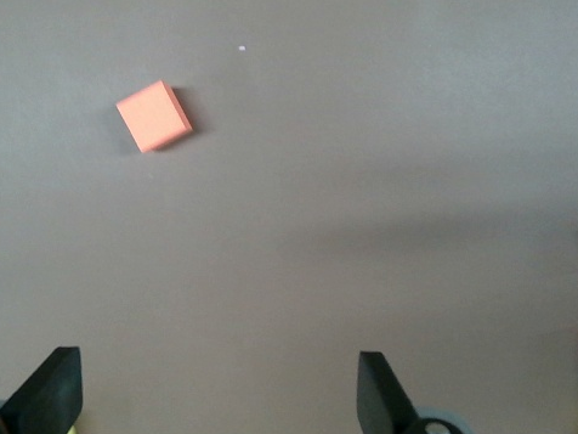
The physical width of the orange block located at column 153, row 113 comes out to 6.4 centimetres.
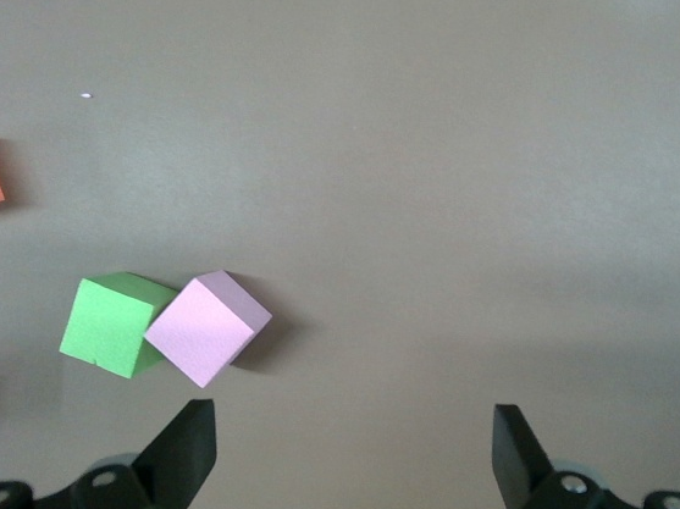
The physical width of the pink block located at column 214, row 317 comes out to 7.6 centimetres.
